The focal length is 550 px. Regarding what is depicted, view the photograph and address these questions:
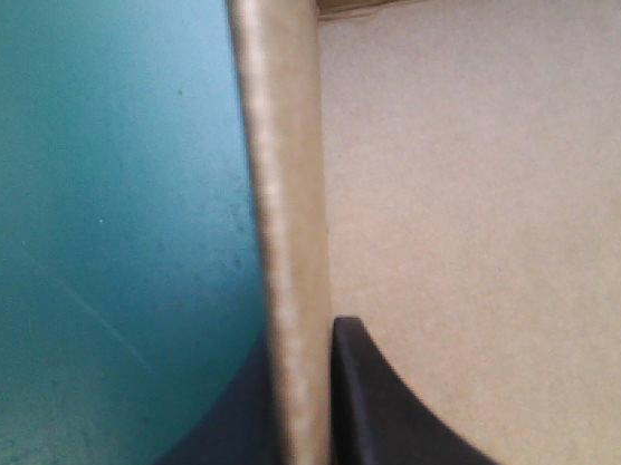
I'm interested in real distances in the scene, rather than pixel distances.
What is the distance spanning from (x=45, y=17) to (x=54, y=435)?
205 millimetres

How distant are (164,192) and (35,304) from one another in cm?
8.0

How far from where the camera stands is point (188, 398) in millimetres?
268

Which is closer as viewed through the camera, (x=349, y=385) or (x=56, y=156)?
(x=349, y=385)

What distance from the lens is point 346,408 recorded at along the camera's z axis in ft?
0.287

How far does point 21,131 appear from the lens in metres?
0.274

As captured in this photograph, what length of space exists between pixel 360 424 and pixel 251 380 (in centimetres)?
2.2

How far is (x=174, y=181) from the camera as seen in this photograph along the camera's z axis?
0.277 metres

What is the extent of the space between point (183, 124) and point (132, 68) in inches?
1.53

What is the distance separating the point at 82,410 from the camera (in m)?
0.264

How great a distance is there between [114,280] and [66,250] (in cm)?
2.7

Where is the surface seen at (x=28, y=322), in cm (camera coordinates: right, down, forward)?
(-13.4, 4.3, 26.6)

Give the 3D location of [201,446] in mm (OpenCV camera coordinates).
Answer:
(-14, 28, 73)

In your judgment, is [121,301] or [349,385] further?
[121,301]

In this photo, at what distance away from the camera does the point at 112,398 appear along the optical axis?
0.266 metres

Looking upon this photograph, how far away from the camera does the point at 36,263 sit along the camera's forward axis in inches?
10.59

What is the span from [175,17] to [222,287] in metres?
0.141

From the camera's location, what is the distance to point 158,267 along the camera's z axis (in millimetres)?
272

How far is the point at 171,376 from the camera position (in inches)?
10.56

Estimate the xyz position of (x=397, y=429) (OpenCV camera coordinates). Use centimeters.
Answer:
(1.2, 2.7, 7.6)
